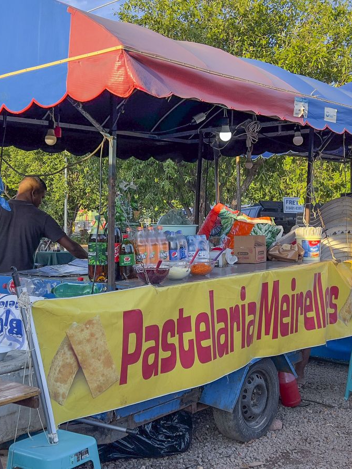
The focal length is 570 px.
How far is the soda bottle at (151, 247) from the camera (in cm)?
399.8
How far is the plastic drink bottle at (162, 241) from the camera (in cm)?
408.6
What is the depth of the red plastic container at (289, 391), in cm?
516.0
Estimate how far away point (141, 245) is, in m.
3.982
